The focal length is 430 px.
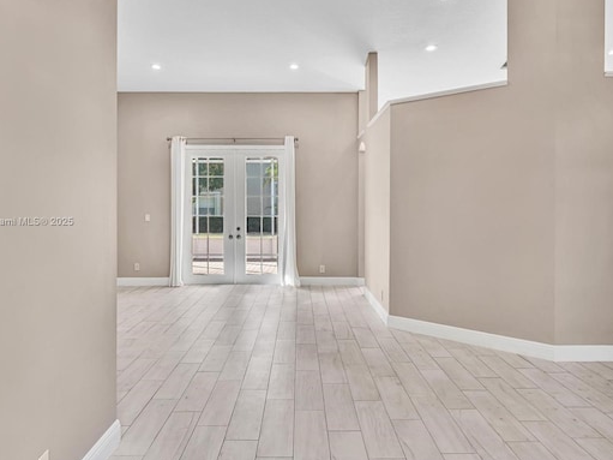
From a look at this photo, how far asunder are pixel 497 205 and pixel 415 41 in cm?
282

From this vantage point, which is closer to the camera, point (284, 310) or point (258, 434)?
point (258, 434)

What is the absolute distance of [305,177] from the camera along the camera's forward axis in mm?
7535

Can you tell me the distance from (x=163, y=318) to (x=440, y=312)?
10.4ft

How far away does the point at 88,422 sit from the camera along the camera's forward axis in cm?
199

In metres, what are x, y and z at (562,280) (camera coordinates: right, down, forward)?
(2.11, 0.41, 3.60)

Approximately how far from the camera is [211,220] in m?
7.62

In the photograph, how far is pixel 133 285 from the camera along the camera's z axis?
24.8 ft

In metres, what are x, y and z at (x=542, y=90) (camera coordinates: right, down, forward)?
(1.98, -1.17, 3.63)

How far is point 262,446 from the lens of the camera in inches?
90.9

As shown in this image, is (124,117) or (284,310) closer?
(284,310)

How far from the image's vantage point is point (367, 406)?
2.77 metres

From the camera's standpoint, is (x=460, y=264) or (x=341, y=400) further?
(x=460, y=264)

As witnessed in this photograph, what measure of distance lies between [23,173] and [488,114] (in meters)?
3.70

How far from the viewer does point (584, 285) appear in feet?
11.8

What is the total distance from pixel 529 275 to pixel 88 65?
3.59 m

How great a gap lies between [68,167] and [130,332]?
10.5ft

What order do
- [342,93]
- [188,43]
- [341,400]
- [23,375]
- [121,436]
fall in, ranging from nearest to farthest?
[23,375], [121,436], [341,400], [188,43], [342,93]

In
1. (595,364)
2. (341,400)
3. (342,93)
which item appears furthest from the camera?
(342,93)

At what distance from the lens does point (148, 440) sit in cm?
237

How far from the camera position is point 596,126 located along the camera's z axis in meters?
3.55

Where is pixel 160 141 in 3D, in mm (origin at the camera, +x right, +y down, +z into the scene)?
(-2573, -1563, 7584)

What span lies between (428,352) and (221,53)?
4598 mm
